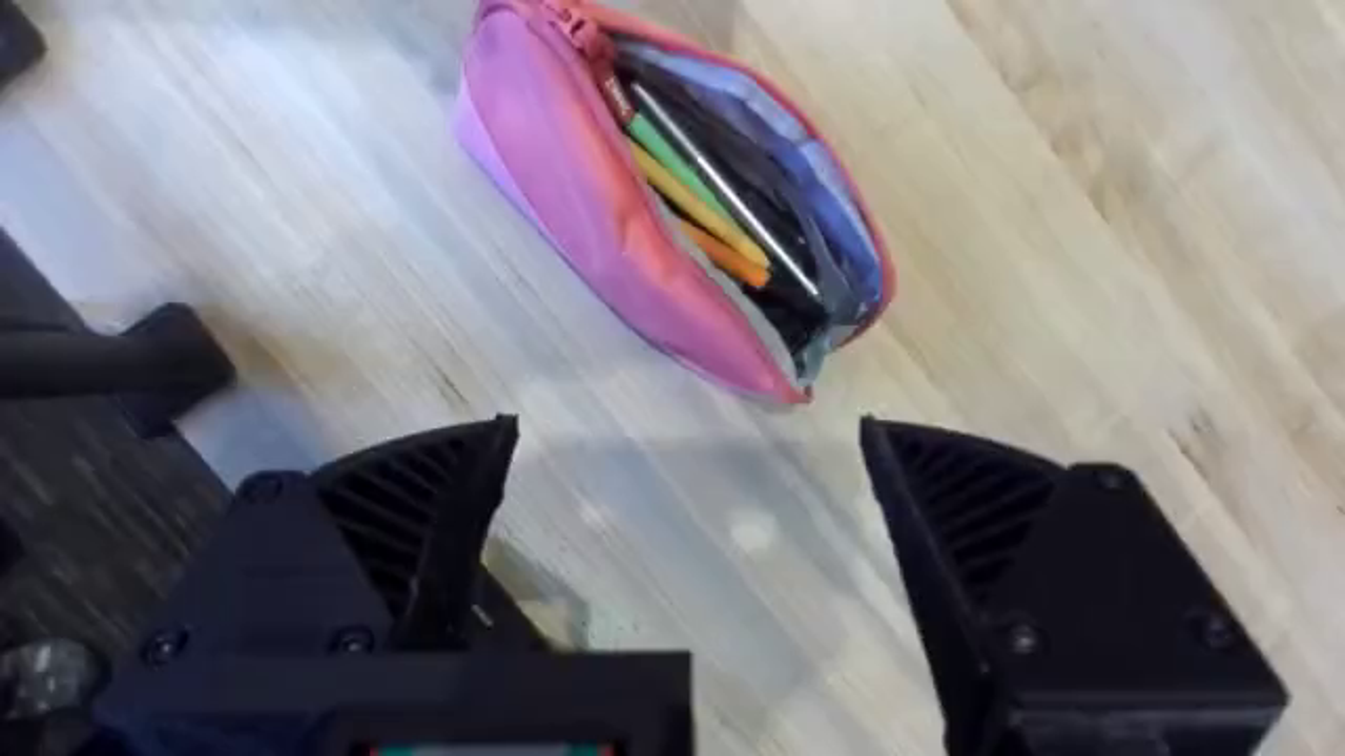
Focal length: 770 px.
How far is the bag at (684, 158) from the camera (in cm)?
34.7
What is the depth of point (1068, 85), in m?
0.43
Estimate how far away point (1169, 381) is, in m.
0.43
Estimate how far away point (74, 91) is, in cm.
36.9
